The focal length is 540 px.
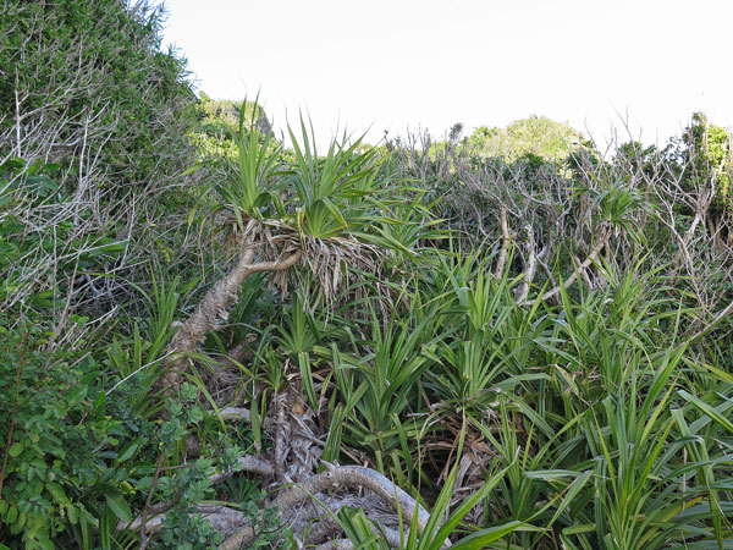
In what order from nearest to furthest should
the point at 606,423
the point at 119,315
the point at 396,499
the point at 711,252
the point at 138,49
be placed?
the point at 396,499 < the point at 606,423 < the point at 119,315 < the point at 138,49 < the point at 711,252

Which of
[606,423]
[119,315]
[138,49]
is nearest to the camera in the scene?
[606,423]

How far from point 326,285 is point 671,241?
4.41m

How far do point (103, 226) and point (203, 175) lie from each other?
1.38 metres

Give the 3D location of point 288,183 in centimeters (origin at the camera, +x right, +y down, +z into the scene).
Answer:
(-44, -52, 305)

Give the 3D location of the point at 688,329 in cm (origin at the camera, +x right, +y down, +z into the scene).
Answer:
(244, 41, 407)

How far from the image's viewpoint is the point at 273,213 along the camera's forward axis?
329 cm

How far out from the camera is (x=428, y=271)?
3865 millimetres

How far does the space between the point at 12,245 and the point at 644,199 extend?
16.7 feet

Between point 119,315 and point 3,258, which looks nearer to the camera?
point 3,258

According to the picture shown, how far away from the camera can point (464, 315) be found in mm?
3309

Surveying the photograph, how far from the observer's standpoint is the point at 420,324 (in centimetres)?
303

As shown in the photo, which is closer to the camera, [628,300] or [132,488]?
[132,488]

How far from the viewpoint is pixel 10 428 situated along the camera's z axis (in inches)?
67.6

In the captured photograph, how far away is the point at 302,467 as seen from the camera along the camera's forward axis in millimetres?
2797

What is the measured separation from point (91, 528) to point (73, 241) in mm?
1430

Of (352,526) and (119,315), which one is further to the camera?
(119,315)

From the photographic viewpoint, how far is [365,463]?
2.78 m

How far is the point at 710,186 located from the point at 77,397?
6125 mm

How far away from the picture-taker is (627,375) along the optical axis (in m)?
2.95

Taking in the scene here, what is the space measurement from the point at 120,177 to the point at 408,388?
8.41ft

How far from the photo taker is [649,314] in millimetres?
4535

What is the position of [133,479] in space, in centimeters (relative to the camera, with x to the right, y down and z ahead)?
(-92, 81, 212)
